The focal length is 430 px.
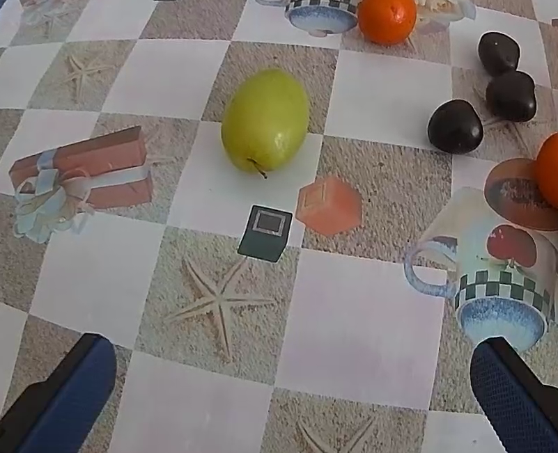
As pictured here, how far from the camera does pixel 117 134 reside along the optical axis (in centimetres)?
23.0

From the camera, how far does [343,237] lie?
193mm

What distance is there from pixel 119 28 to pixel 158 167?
0.417ft

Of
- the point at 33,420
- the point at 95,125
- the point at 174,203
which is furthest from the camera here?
the point at 95,125

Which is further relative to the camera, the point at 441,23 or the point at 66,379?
the point at 441,23

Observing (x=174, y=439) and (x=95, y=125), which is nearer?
(x=174, y=439)

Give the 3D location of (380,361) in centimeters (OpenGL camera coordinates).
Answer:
(4.3, -5.8, -17.2)

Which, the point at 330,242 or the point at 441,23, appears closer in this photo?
the point at 330,242

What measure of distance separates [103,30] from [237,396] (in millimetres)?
256

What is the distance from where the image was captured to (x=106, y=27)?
0.267 m

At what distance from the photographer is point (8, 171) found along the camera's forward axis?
231 mm

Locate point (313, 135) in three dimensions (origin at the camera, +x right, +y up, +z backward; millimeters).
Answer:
(17, 47, -216)

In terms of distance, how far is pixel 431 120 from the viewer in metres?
0.196

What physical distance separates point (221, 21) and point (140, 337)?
0.652 feet

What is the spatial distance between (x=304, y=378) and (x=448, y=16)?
23.3cm

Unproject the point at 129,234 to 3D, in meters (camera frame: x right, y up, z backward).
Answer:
(-0.075, -0.004, -0.206)

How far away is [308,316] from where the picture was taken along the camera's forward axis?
0.183 m

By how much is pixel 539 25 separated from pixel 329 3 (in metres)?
0.147

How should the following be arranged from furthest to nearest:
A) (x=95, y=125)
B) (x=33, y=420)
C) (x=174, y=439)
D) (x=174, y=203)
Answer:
(x=95, y=125) → (x=174, y=203) → (x=174, y=439) → (x=33, y=420)

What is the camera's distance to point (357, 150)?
21.0cm

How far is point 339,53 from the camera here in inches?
9.22

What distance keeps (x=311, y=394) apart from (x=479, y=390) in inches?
3.35

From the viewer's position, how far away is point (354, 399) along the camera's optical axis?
16.8 centimetres
